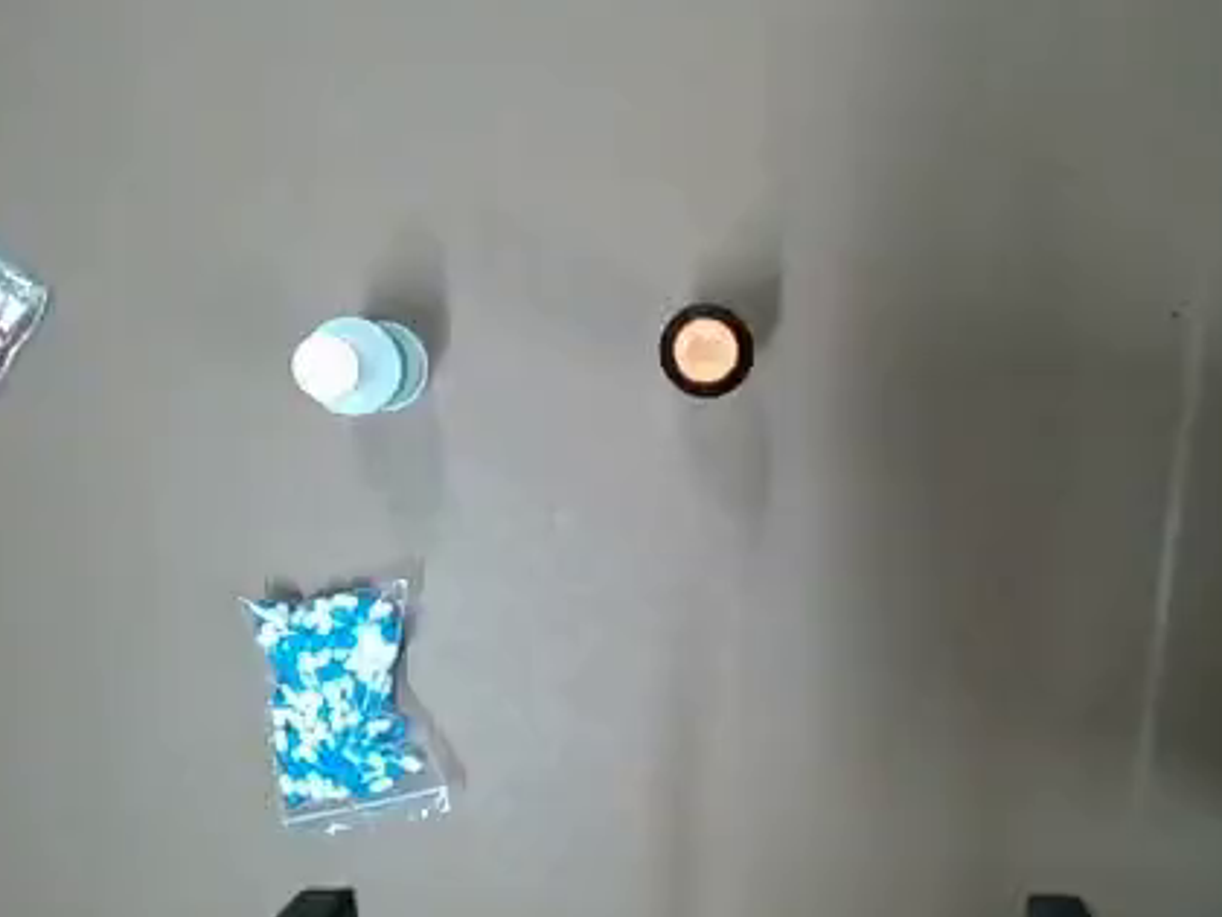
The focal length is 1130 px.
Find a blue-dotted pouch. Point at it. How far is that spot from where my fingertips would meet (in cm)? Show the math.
Where the fingertips would meet: at (698, 912), depth ≈ 15.6 cm
Blue-dotted pouch: at (356, 761), depth ≈ 61.9 cm
Ahead = object depth - fingertip depth = 61.9 - 15.6 = 46.3 cm
Right of the fingertips ≈ -21.3 cm
Down from the fingertips ≈ 6.8 cm
Straight-line distance = √(ahead² + right² + down²) = √(46.3² + (-21.3)² + 6.8²) = 51.4 cm
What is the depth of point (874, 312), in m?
0.602
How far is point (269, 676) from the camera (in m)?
0.607
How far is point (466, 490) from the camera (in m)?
0.607
